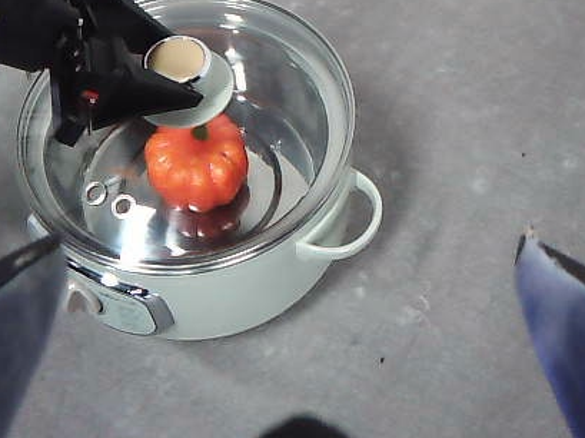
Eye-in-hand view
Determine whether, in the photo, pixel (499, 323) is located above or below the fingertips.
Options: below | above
below

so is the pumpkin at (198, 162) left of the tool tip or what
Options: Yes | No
Yes

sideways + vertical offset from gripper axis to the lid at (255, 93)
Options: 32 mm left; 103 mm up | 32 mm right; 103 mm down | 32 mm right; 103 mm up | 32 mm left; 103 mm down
32 mm left; 103 mm down

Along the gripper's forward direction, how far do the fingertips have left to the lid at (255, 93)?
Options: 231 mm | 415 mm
415 mm

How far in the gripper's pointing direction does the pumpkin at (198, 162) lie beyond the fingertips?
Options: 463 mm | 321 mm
321 mm

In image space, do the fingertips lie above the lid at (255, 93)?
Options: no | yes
no

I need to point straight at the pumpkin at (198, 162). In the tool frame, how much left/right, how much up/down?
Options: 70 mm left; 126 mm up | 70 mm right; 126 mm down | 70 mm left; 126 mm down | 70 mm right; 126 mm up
70 mm left; 126 mm down

